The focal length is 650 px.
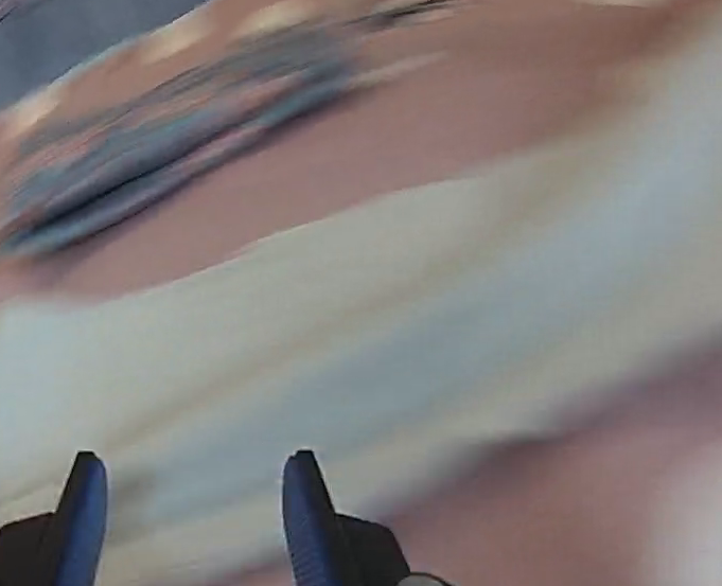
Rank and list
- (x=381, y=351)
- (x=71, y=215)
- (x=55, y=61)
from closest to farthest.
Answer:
(x=381, y=351)
(x=71, y=215)
(x=55, y=61)

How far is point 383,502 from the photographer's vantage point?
0.175 m

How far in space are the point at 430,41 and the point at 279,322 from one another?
23.0cm

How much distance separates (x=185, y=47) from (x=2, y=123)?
268 millimetres

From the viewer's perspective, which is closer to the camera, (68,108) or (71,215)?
(71,215)

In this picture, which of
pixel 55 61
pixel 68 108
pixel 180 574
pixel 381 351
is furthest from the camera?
pixel 55 61

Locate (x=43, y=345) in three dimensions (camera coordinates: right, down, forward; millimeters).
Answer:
(-129, 22, 245)

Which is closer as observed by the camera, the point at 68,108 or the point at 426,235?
the point at 426,235

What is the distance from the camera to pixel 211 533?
182mm

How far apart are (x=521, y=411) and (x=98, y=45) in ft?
2.845

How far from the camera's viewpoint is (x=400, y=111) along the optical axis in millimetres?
303

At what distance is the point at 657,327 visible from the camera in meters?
0.182

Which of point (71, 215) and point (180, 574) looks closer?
point (180, 574)

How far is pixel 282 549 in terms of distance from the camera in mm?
173

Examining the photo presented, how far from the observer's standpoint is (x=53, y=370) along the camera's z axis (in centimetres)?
23.9

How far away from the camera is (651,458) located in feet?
0.521

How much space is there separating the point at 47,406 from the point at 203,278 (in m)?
0.082

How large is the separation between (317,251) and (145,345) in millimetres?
77

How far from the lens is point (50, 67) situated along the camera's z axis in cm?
82.1

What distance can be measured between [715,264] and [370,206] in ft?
0.430

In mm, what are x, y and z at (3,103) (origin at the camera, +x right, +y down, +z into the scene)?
(-505, -284, 813)

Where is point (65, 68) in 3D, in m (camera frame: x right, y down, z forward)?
(-0.409, -0.330, 0.825)

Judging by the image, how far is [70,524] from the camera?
0.087 meters
